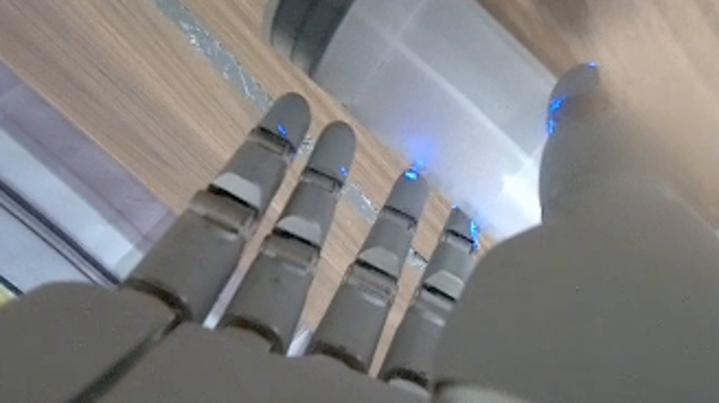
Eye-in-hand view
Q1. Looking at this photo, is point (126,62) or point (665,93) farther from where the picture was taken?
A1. point (126,62)

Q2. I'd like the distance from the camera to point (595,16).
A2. about 0.141 m

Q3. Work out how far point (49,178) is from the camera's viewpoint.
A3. about 0.434 m

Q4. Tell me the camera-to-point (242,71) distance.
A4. about 0.256 m

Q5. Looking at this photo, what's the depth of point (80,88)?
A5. about 0.382 m

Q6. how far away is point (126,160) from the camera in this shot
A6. about 0.443 m

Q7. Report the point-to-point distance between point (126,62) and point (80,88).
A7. about 0.092 m

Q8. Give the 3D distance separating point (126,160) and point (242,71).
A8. about 0.235 m

